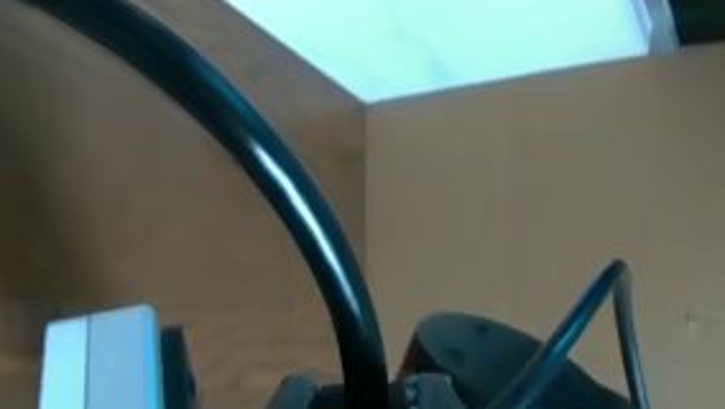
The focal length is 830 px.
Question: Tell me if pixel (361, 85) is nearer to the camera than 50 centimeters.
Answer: no

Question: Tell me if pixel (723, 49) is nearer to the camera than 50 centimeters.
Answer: no

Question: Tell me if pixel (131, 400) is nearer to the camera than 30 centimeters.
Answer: yes

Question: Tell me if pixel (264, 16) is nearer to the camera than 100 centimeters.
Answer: yes

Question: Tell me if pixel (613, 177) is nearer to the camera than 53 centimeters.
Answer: no

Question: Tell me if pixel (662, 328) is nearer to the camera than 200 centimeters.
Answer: yes

